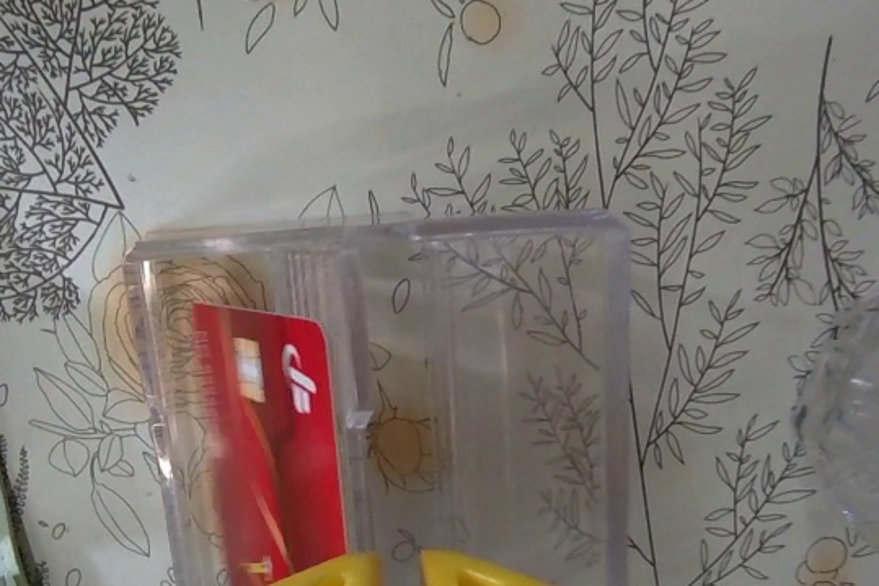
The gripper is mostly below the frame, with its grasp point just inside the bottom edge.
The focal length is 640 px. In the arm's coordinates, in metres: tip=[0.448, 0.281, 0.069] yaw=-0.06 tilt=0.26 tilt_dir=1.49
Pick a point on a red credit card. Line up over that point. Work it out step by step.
Red credit card: at (276, 454)
Spot straight below the gripper: (396, 456)
Gap right in the picture ≈ -0.022 m
Gap up in the picture ≈ 0.011 m
Picture right, in the arm's axes = (cos(yaw), sin(yaw)) = (cos(-0.06), sin(-0.06)) = (0.998, -0.060)
Picture up, in the arm's axes = (-sin(yaw), cos(yaw)) = (0.060, 0.998)
Move = gap right × picture right + gap up × picture up = -0.022 × (0.998, -0.060) + 0.011 × (0.060, 0.998) = (-0.021, 0.012) m
Goal = tip + move = (0.448, 0.281) + (-0.021, 0.012) = (0.427, 0.293) m
Distance to move = √((-0.021)² + 0.012²) = 0.024 m
Already lined up (within 0.02 m)? 0.024 ≥ 0.02, so no
